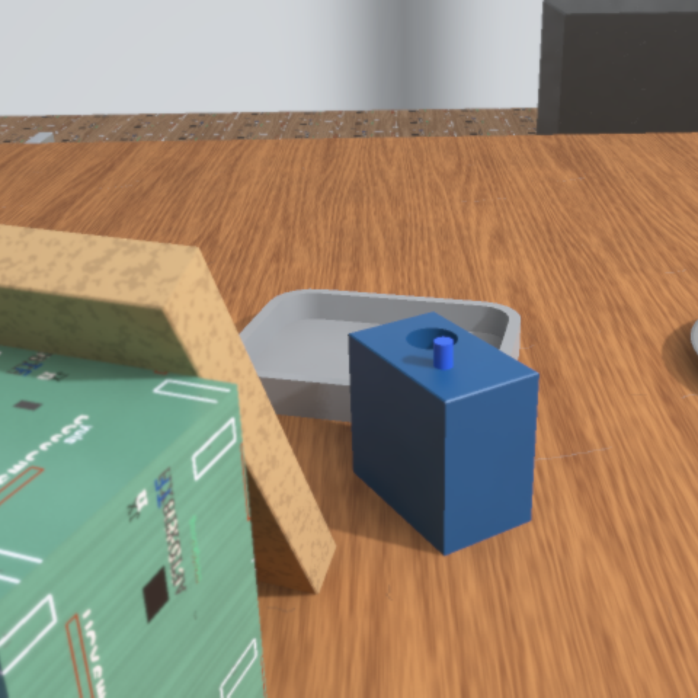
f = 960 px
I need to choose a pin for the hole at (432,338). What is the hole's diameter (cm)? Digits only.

1.9

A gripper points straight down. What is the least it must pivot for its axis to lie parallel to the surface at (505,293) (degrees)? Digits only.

90

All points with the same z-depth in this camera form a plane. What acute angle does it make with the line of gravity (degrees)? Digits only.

25

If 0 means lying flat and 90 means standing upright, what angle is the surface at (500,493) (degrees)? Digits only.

90

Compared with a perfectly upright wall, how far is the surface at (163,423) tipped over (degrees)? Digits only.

90

